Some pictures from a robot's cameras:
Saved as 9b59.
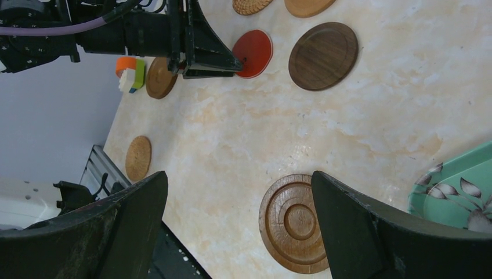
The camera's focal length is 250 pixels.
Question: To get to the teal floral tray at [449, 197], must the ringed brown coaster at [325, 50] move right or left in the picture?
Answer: right

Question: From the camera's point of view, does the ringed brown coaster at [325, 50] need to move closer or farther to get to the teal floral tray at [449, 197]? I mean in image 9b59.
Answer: closer

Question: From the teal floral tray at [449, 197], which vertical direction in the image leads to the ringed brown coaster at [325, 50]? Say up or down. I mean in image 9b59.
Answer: up

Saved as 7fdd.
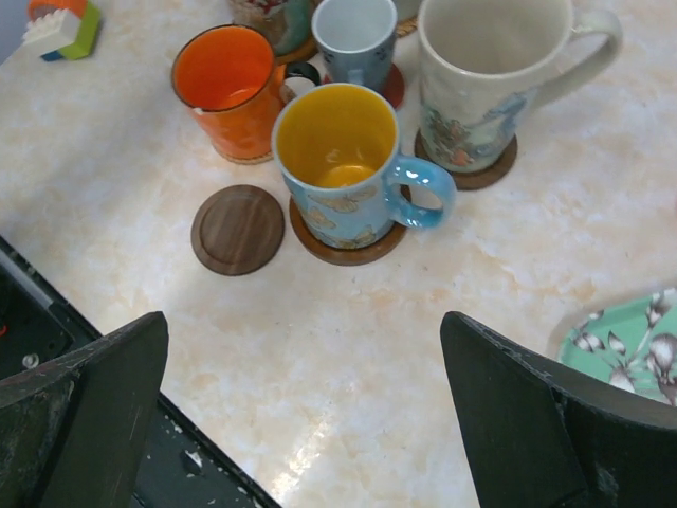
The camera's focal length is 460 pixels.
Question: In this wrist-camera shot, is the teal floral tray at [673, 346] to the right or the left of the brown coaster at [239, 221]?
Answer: right

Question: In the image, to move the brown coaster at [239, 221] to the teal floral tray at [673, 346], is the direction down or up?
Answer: down

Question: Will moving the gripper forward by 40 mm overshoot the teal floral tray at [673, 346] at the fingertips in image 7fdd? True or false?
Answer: false

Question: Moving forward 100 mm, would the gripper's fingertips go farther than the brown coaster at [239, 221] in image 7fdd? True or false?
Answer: false

